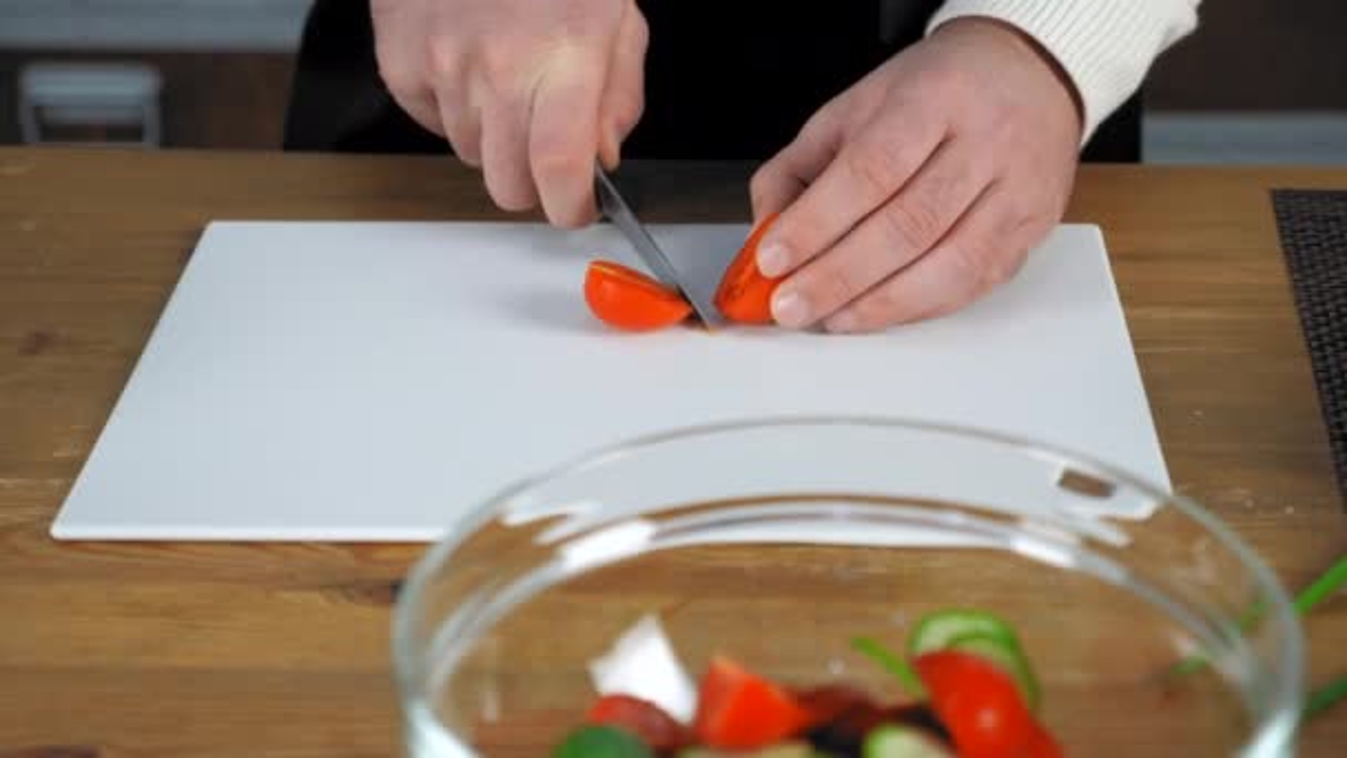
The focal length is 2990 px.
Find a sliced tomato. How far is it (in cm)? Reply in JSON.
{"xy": [745, 710], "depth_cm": 86.4}
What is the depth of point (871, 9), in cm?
155.6
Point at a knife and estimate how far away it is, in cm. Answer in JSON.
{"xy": [645, 244], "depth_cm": 131.7}
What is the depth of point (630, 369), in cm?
124.5
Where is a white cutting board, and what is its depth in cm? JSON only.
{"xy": [532, 373], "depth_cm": 124.3}
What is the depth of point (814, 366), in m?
1.247
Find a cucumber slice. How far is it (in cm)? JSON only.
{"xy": [958, 626], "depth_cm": 92.2}
